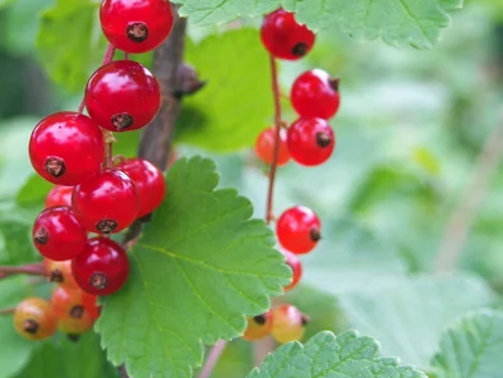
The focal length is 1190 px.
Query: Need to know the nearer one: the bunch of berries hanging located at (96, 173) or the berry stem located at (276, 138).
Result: bunch of berries hanging
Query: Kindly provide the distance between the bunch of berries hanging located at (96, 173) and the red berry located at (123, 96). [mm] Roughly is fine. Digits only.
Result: 12
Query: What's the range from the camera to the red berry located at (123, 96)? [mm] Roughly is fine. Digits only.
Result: 152
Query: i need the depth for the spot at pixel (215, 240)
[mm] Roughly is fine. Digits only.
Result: 166
